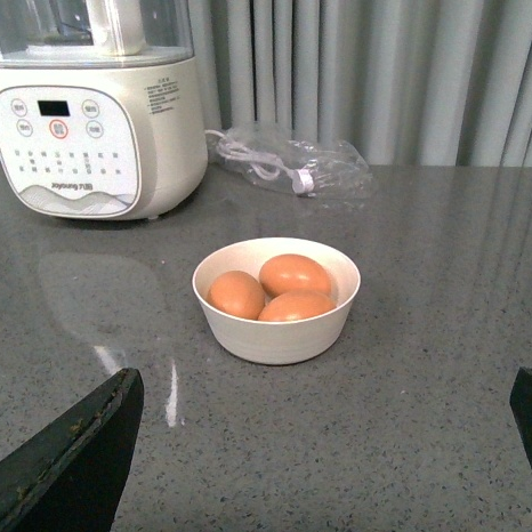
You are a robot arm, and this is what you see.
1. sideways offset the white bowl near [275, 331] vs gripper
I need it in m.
Left 0.013 m
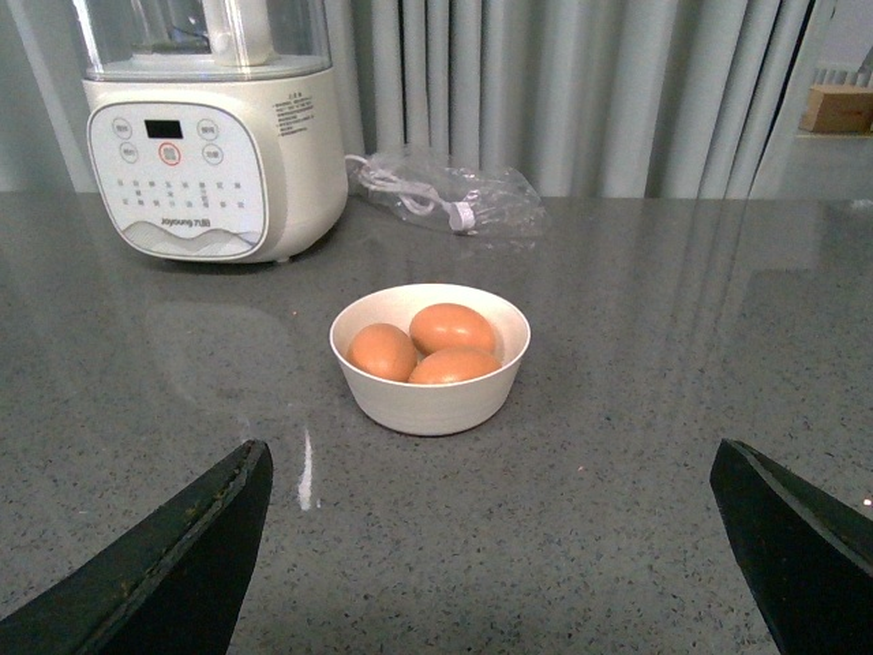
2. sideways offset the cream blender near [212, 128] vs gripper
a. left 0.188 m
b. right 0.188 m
a. left 0.188 m
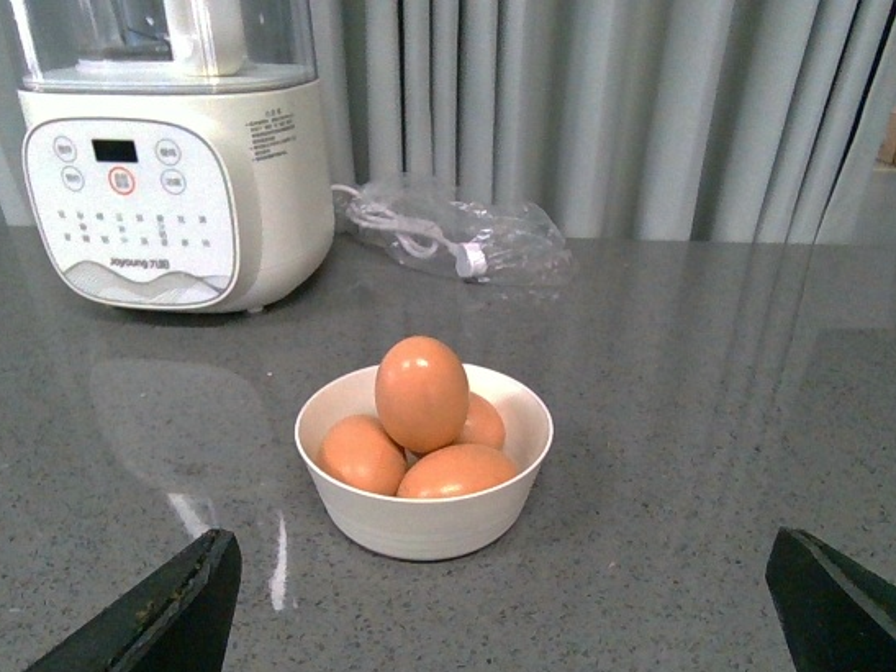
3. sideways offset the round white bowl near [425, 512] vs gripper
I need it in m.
Left 0.014 m
